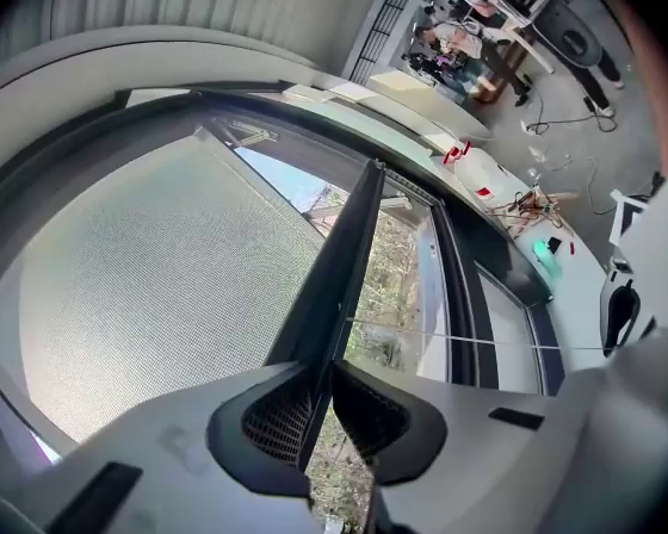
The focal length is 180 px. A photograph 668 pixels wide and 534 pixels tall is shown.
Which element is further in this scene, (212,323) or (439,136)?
(439,136)

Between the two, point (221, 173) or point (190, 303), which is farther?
point (221, 173)

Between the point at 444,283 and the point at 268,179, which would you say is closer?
the point at 444,283

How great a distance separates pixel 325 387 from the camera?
0.330 ft

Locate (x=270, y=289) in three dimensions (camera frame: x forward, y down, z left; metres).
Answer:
(0.443, 0.057, 0.164)

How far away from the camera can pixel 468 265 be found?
0.889ft

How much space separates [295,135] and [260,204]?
227 mm

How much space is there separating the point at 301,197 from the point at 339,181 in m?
0.129

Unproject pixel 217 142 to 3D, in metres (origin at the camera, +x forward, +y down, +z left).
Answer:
(0.424, -0.386, 0.346)

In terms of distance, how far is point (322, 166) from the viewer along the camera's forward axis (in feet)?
1.491

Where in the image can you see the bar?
(339, 266)

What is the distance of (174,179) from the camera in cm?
34.3

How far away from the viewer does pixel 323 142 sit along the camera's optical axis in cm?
38.7

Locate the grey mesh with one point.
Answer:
(161, 279)

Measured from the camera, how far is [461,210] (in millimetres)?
422

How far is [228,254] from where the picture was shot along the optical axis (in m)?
0.395

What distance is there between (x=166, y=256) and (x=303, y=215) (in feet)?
1.305

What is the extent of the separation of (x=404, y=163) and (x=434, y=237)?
8.11 inches

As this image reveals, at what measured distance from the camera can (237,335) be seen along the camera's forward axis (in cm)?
34.7
